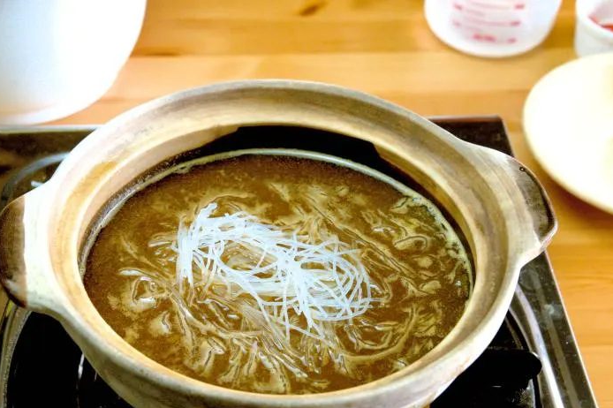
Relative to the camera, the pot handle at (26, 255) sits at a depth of 59 centimetres.
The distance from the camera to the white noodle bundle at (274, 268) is 68 centimetres.
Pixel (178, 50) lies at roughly 101 centimetres from the camera.
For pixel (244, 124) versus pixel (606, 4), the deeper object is pixel (606, 4).
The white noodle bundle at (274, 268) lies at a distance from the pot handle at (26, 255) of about 16 centimetres.
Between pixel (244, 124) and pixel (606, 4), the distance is 45 centimetres.
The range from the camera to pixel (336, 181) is 74 centimetres.
